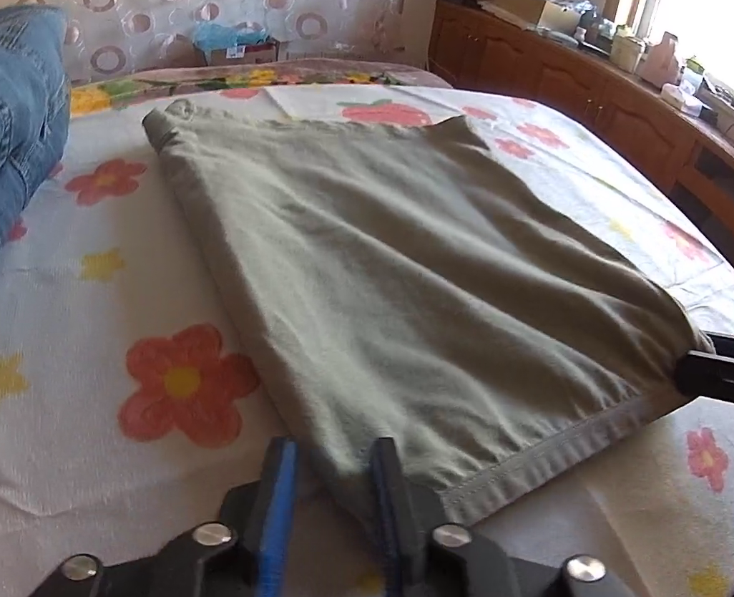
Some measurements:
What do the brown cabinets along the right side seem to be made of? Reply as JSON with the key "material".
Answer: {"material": "wood"}
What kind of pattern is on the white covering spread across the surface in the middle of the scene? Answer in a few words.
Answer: Red and yellow flowers
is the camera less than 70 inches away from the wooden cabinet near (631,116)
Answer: Yes.
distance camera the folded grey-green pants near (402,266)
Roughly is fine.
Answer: 7 inches.
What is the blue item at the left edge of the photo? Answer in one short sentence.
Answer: It is a piece of blue denim clothing, probably jeans.
